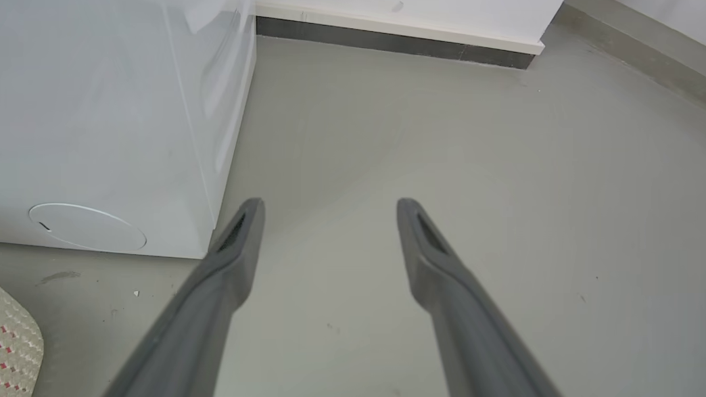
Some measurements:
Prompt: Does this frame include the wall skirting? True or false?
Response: True.

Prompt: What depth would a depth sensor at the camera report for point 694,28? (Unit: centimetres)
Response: Around 111.0 centimetres.

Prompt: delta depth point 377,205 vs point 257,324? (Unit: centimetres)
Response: Around 14.1 centimetres.

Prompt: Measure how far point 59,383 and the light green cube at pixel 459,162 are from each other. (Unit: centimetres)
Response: I don't see a light green cube.

